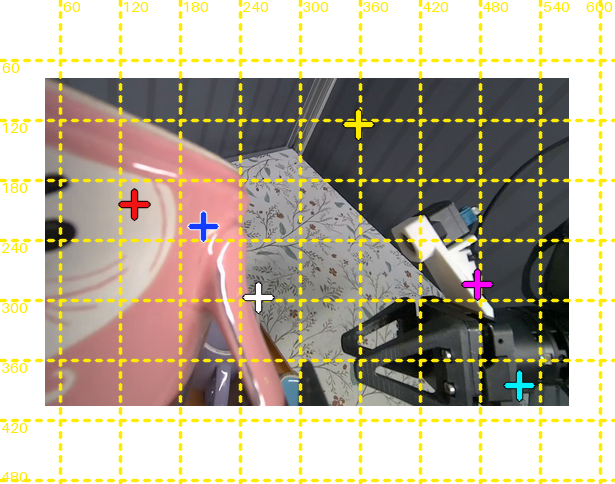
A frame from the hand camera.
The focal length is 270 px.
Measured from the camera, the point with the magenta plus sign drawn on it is 25cm away.
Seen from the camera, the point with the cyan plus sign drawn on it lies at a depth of 22cm.
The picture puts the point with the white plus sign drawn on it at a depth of 43cm.
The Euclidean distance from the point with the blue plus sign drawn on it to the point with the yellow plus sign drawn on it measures 68cm.
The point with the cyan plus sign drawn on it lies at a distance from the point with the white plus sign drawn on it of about 31cm.
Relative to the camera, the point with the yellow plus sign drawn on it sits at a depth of 67cm.
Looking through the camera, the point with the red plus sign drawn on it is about 5cm away.
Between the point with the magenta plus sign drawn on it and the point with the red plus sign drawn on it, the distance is 26cm.
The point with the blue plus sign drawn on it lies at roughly 6cm from the camera.
